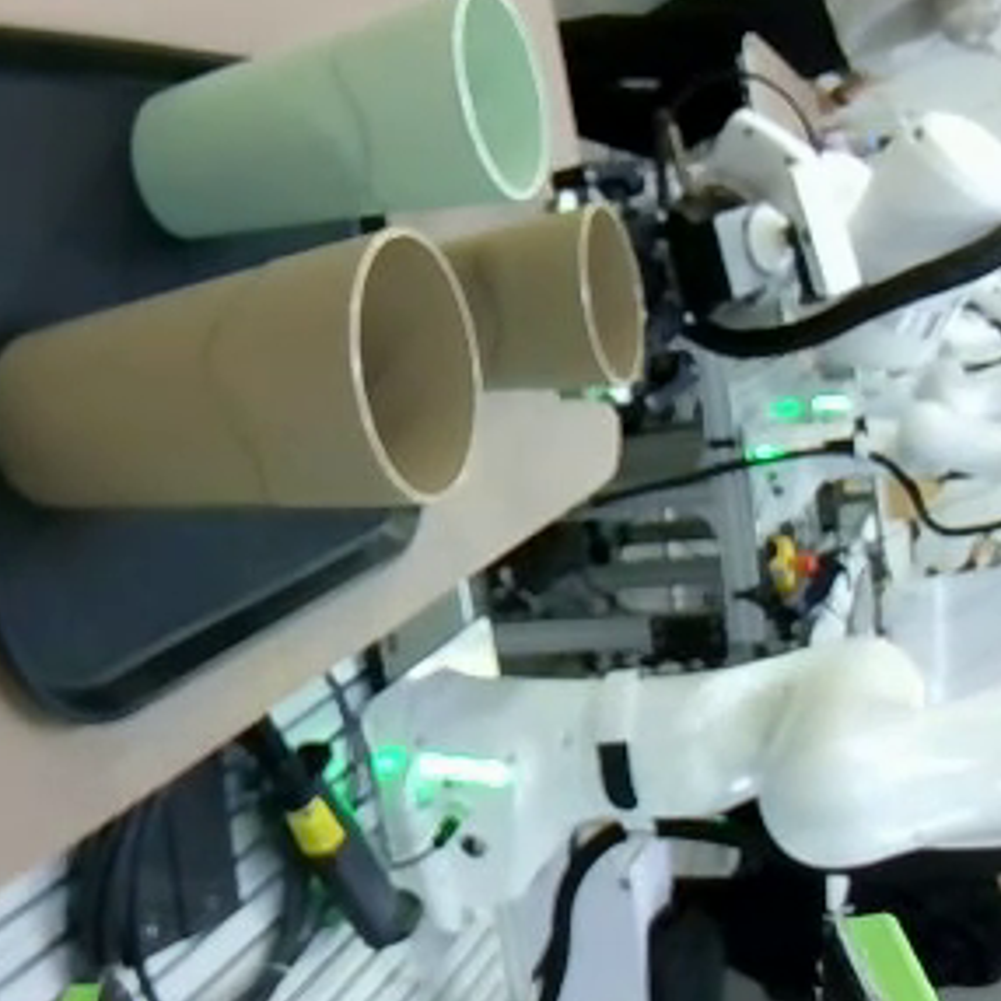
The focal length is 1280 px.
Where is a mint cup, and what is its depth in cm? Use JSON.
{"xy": [414, 110], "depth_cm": 44.4}
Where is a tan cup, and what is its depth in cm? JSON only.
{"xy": [292, 383], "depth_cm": 36.1}
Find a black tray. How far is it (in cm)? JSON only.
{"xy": [106, 600], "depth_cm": 48.9}
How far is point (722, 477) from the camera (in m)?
2.160
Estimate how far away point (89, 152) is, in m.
0.493
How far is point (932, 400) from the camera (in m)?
2.143
